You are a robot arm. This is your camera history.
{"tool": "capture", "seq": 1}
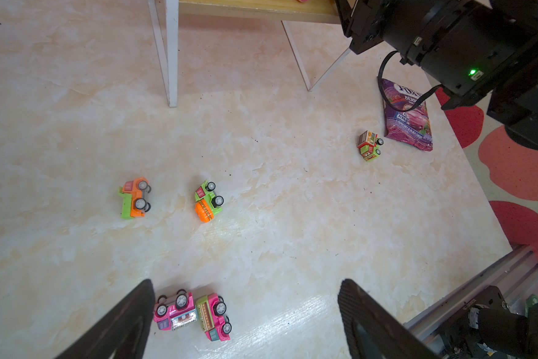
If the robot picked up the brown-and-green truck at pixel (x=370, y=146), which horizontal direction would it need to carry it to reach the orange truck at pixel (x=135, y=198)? left
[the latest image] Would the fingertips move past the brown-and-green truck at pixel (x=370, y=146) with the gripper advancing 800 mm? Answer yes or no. yes
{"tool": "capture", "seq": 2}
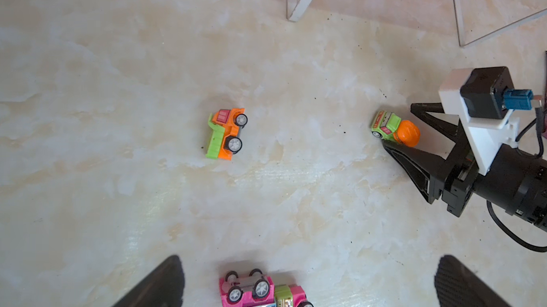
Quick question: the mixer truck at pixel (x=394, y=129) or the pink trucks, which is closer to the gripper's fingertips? the pink trucks
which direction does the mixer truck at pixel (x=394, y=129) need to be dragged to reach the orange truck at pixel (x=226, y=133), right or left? left
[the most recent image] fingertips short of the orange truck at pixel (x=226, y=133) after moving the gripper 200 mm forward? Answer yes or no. no
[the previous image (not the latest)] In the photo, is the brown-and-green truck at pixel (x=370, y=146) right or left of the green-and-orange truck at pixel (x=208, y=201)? right
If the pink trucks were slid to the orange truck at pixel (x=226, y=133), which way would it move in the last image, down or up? up
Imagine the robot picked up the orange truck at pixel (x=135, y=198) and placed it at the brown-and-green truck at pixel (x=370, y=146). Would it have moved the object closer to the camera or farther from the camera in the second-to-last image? farther
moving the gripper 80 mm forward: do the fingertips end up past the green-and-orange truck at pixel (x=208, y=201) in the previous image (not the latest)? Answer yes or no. no
